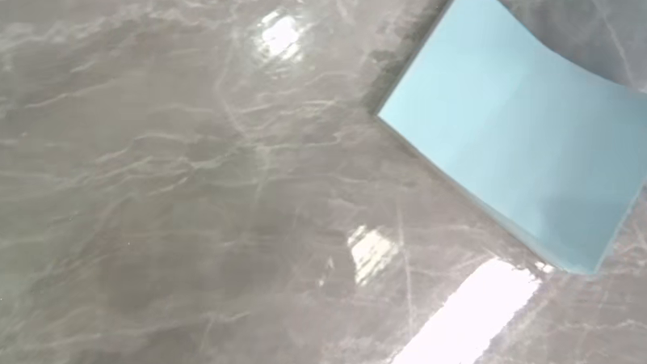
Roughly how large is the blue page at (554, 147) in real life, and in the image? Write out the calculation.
Physical size ≈ 8.1 cm
Opposite edges: (412, 61), (635, 197)
Size in pixels = sqrt((635 - 412)^2 + (197 - 61)^2) = 261 px
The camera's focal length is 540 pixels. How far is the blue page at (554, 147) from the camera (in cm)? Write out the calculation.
Depth = focal length * physical size / size in pixels = 540 * 8.1 / 261 = 16.8 cm
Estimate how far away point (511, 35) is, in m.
0.17
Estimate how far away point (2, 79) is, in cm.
14.9
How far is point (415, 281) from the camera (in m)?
0.17
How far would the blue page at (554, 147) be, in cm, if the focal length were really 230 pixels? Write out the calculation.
Depth = focal length * physical size / size in pixels = 230 * 8.1 / 261 = 7.1 cm
